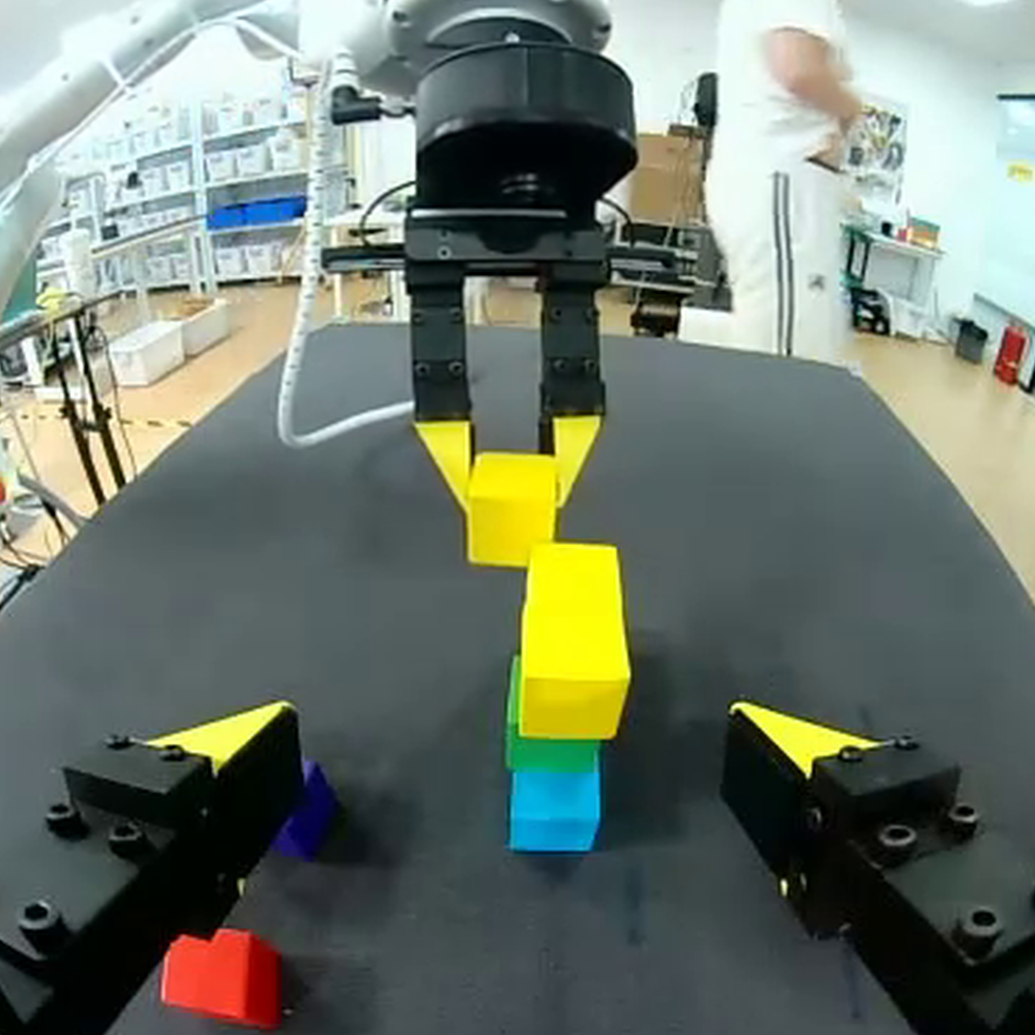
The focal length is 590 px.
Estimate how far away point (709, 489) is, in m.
0.41
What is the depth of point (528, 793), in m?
0.18
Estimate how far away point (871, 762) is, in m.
0.07
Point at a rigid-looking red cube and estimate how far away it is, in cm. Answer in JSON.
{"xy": [241, 972], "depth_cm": 11.7}
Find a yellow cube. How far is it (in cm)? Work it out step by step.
Position in the image: (511, 511)
Edges: (513, 456), (513, 564)
Apparent size = 564 - 456 = 108 px
Real size ~ 4.0 cm
Depth = focal length * real size / apparent size = 590 * 4.0 / 108 = 21.9 cm
